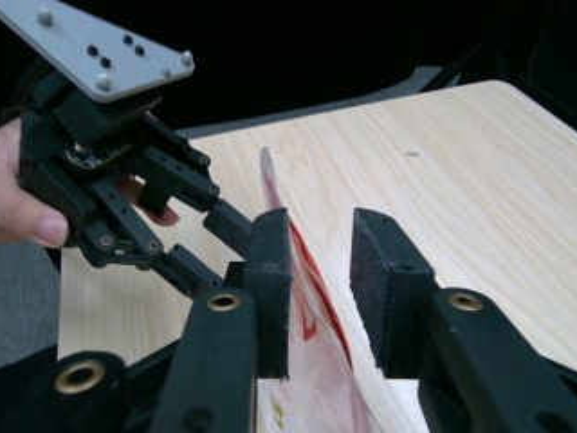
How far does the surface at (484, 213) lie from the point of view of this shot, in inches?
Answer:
15.4 in
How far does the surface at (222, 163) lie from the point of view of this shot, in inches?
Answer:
17.3 in
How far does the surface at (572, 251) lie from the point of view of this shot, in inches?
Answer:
14.2 in
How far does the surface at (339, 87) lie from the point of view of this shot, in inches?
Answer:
55.1 in
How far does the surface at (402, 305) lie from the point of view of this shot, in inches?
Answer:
3.1 in
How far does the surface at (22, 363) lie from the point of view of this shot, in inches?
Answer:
14.8 in
